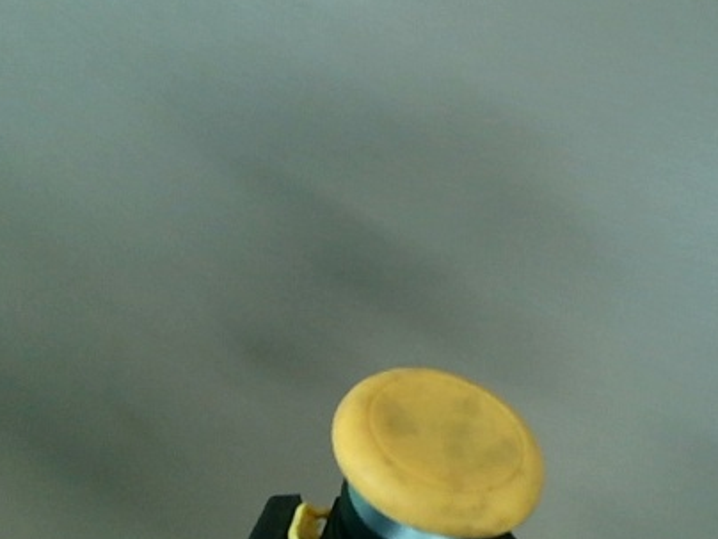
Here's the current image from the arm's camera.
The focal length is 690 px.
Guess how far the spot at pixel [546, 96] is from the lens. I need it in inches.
11 inches
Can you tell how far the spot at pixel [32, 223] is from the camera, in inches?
14 inches
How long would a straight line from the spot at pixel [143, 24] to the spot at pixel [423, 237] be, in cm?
16 centimeters
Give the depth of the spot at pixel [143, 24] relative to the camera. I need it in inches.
13 inches
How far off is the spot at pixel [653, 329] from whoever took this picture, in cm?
27 centimeters
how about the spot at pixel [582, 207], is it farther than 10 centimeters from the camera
yes
